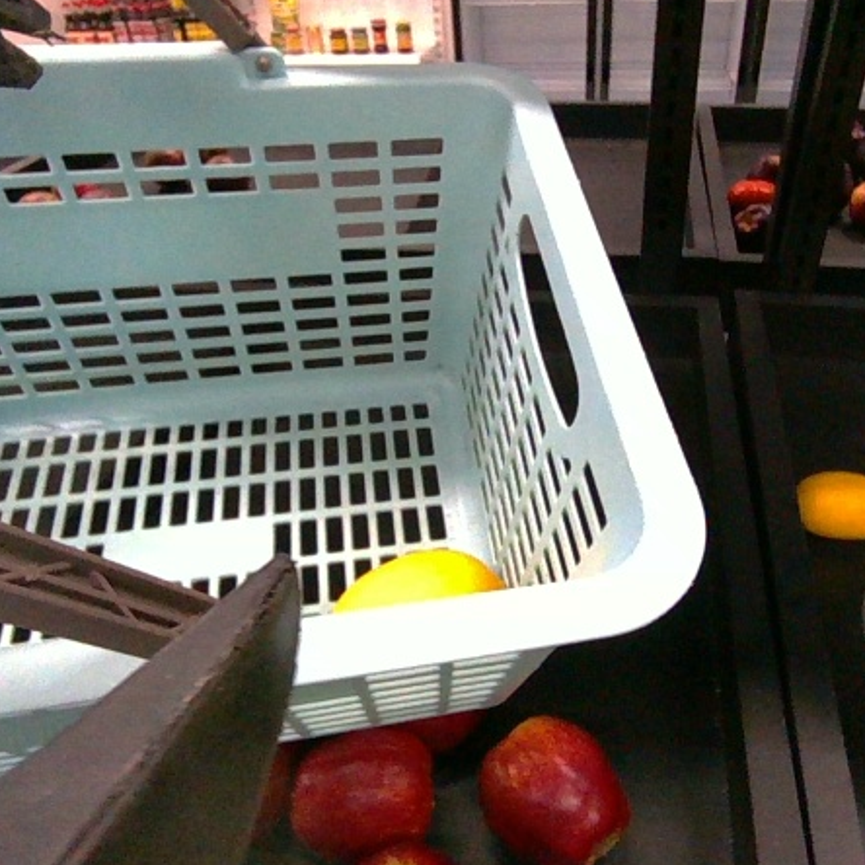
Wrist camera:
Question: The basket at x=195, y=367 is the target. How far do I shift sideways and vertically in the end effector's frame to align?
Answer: Left 19.4 centimeters, down 12.9 centimeters.

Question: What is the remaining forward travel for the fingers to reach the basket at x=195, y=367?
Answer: 32.2 centimeters.

